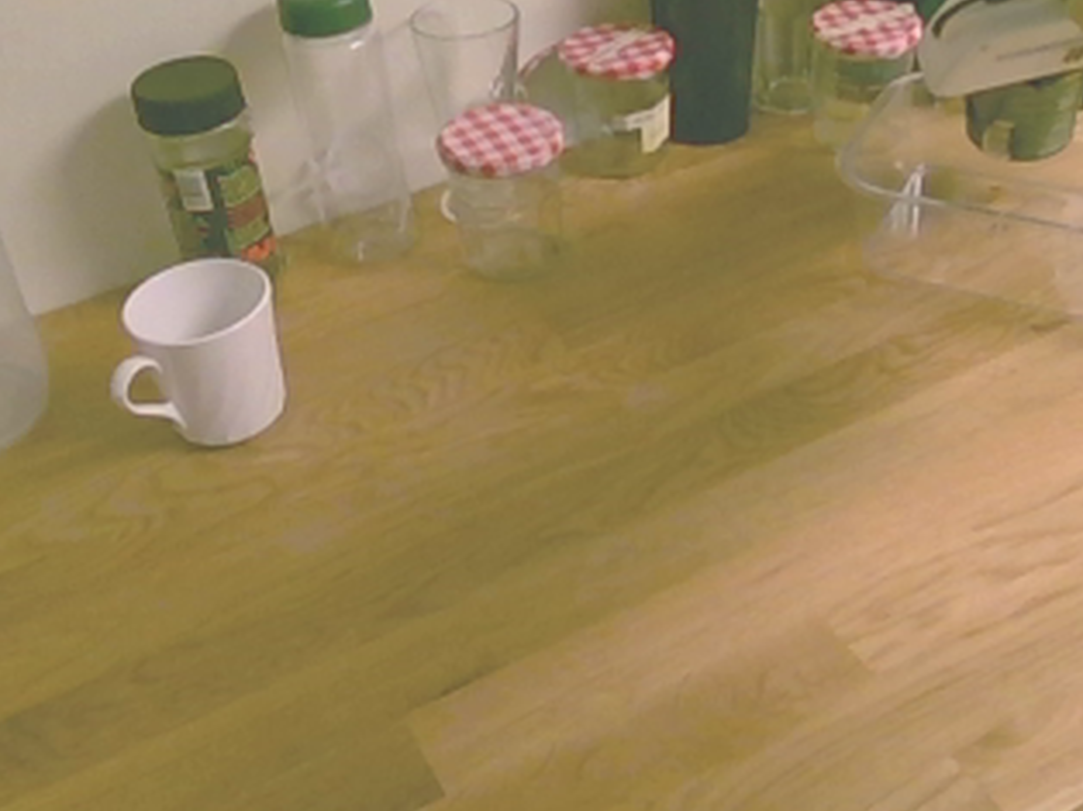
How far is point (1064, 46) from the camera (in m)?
0.756
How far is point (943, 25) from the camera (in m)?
0.725
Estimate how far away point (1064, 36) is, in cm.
74.0
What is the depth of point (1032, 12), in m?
0.723
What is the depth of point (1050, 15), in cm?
72.3
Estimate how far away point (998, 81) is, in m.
0.778
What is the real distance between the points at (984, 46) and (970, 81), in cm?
4.3
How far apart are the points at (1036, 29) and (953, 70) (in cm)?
4.8
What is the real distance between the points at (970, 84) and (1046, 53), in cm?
4.4
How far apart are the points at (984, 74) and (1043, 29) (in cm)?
4.7
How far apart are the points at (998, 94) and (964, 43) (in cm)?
10.2
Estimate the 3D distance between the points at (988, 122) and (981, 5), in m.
0.166
